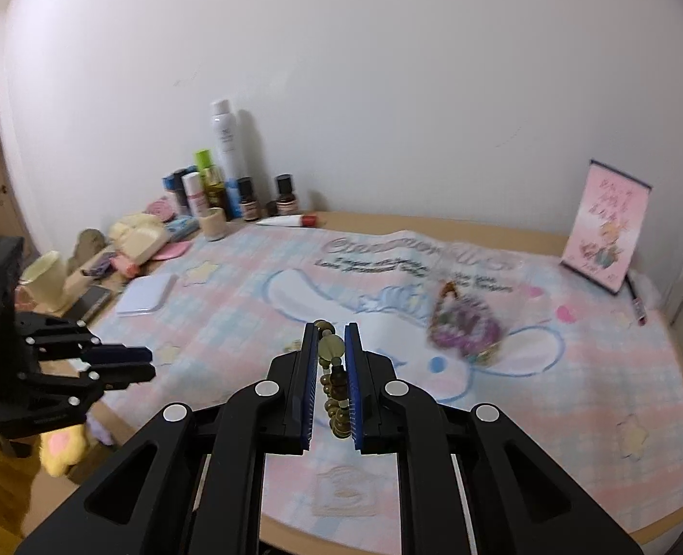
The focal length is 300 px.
The surface at column 467, row 189 nearer to the lens than the surface at column 164, row 401? Answer in JSON.
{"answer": false}

hey which is further back, the surface at column 510, row 388 or the surface at column 356, row 171
Answer in JSON.
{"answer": "surface at column 356, row 171"}

What depth does the camera see the surface at column 500, row 373 at in inches? Answer in JSON.
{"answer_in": 9.5}

Report the depth value at the surface at column 397, row 62. [inches] Answer in JSON.
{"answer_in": 14.3}

Distance, the surface at column 500, row 373 to the surface at column 356, row 171 in inches? Answer in JSON.
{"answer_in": 15.7}

What distance separates the surface at column 397, row 62 from the surface at column 164, row 401 in inches? Answer in JSON.
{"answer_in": 21.3}

